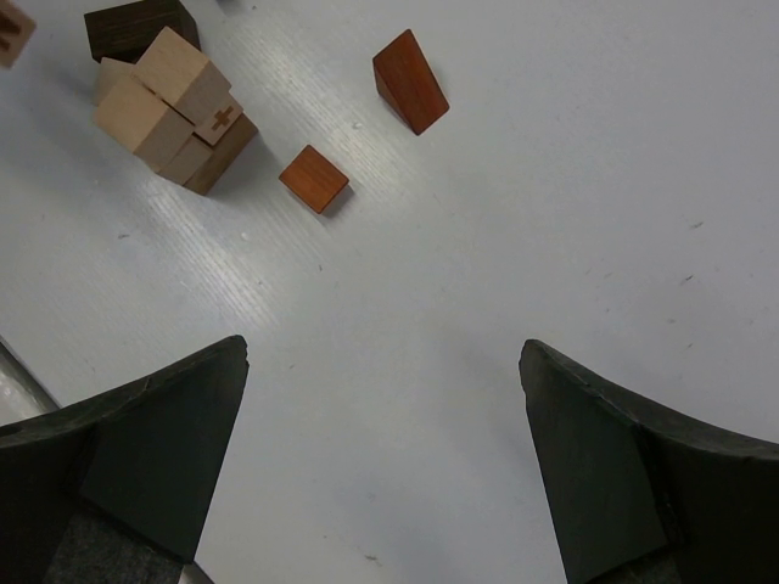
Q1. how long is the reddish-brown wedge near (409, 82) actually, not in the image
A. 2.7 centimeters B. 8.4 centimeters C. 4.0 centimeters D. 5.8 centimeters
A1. D

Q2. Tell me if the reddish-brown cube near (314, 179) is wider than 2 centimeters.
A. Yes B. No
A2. A

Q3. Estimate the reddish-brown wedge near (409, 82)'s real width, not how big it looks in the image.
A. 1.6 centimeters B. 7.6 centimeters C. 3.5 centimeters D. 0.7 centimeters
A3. C

